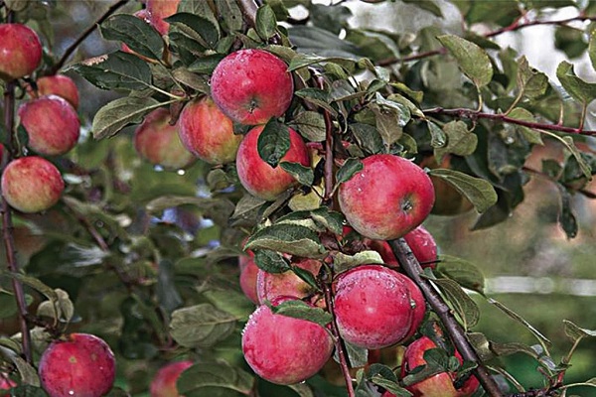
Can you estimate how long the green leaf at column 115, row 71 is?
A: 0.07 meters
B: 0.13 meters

A

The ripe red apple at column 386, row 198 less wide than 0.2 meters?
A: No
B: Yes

B

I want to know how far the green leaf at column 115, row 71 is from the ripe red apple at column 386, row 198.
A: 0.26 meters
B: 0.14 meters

A

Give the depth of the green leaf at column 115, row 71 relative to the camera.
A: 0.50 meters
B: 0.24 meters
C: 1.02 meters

C

